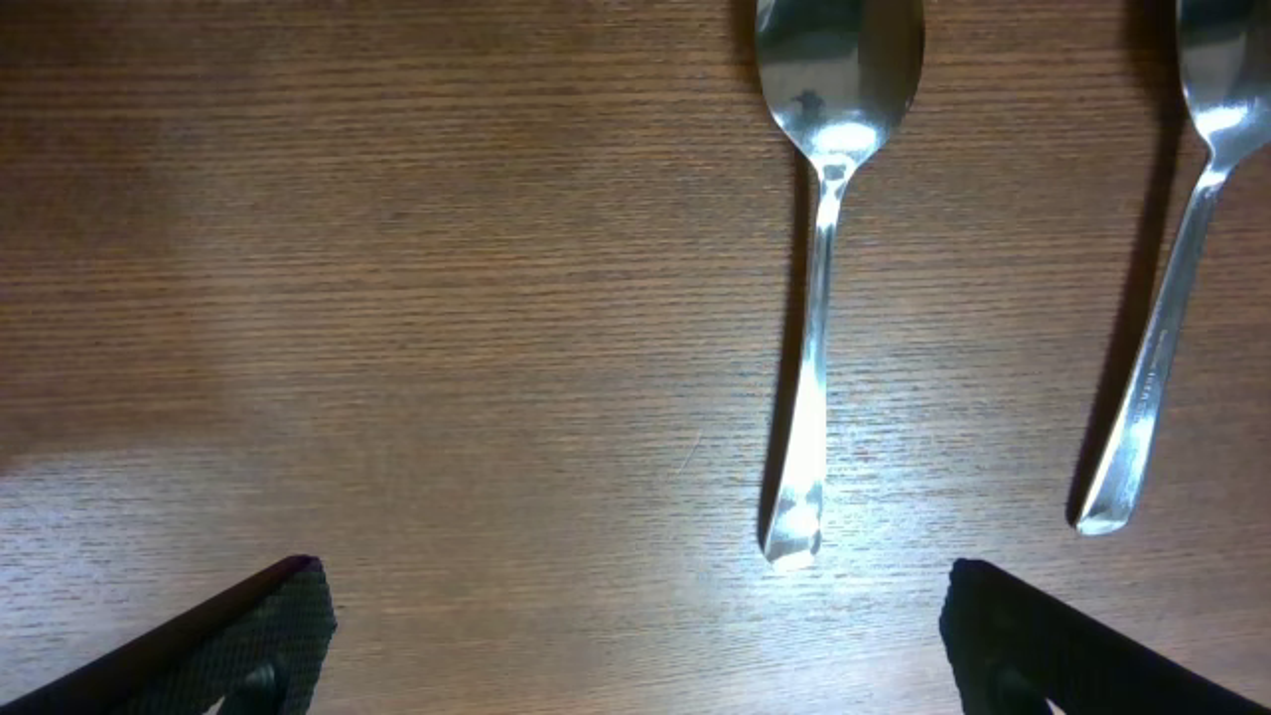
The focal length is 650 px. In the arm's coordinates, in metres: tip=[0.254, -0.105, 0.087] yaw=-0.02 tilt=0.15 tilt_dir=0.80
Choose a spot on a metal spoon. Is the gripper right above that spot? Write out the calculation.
Metal spoon: at (837, 46)
Going straight down, the gripper lands at: (596, 370)
Offset right in the image ≈ 0.057 m
Offset up in the image ≈ 0.085 m
Image right, in the arm's axes = (cos(yaw), sin(yaw)) = (cos(-0.02), sin(-0.02)) = (1.000, -0.020)
Image up, in the arm's axes = (-sin(yaw), cos(yaw)) = (0.020, 1.000)
Move = offset right × image right + offset up × image up = 0.057 × (1.000, -0.020) + 0.085 × (0.020, 1.000) = (0.059, 0.084) m
Goal = tip + move = (0.254, -0.105) + (0.059, 0.084) = (0.313, -0.021) m
Distance to move = √(0.059² + 0.084²) = 0.103 m
Lined up (within 0.02 m)? 0.103 ≥ 0.02, so no
